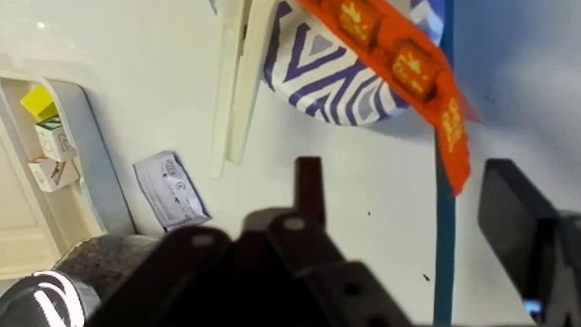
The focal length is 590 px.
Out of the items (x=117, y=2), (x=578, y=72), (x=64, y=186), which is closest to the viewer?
(x=578, y=72)

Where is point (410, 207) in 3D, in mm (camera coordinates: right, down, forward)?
(62, 22, 304)

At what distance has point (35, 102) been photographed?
0.513 metres

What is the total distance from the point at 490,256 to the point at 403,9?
4.95 inches

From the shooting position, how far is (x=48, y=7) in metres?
0.469

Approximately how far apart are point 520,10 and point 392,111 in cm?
6.1

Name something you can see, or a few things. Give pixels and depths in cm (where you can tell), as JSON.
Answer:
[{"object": "patterned paper bowl", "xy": [330, 76], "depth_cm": 27.1}, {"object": "blue cable", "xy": [445, 248]}]

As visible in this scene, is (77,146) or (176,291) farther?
(77,146)

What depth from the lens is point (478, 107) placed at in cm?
25.1

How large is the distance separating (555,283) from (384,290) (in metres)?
0.041

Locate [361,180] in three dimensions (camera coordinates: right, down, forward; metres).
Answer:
(0.038, 0.009, 0.319)

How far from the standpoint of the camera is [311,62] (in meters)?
0.280

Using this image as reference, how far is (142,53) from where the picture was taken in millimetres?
406

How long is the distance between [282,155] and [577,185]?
0.551ft

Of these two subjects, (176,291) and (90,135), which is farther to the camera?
(90,135)

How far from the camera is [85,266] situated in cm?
42.2

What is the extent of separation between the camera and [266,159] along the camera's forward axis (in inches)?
14.48

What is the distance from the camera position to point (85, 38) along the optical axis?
17.76 inches
